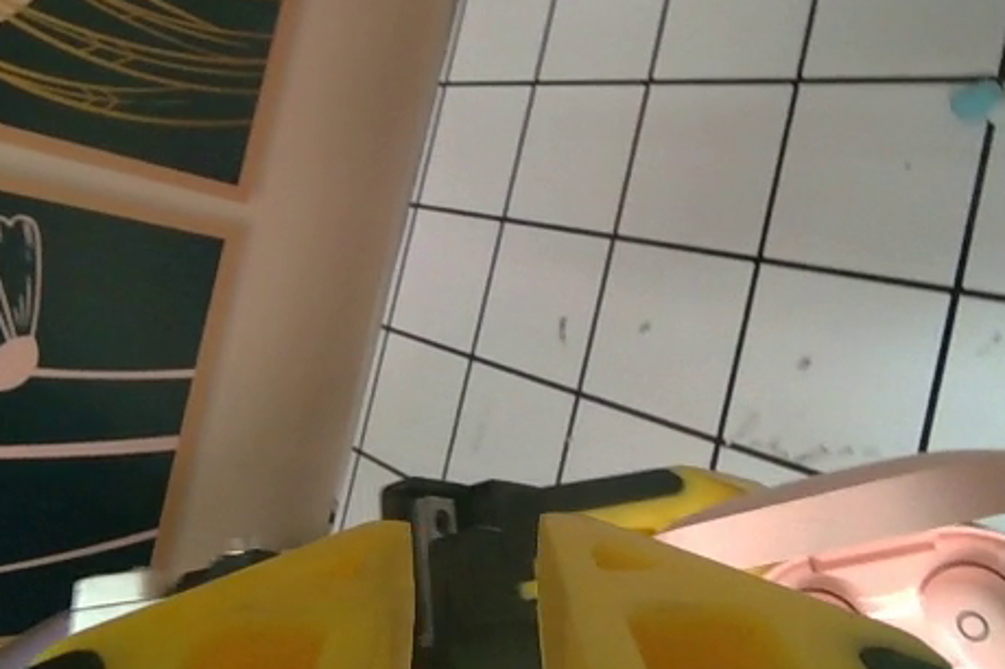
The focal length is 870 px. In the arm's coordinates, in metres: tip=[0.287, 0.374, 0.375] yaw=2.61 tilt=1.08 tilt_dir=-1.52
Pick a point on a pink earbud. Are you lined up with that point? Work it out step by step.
Pink earbud: pixel (984, 626)
Spot straight below the gripper: (754, 559)
Error right in the image ≈ 0.020 m
Error up in the image ≈ -0.010 m
Image right, in the arm's axes = (cos(yaw), sin(yaw)) = (cos(2.61), sin(2.61)) = (-0.862, 0.507)
Image up, in the arm's axes = (-sin(yaw), cos(yaw)) = (-0.507, -0.862)
Move = error right · image right + error up · image up = 0.020 · (-0.862, 0.507) + (-0.010) · (-0.507, -0.862) = (-0.012, 0.019) m
Goal = tip + move = (0.287, 0.374) + (-0.012, 0.019) = (0.275, 0.393) m
Distance to move = √((-0.012)² + 0.019²) = 0.022 m
Lined up (within 0.02 m)? 0.022 ≥ 0.02, so no
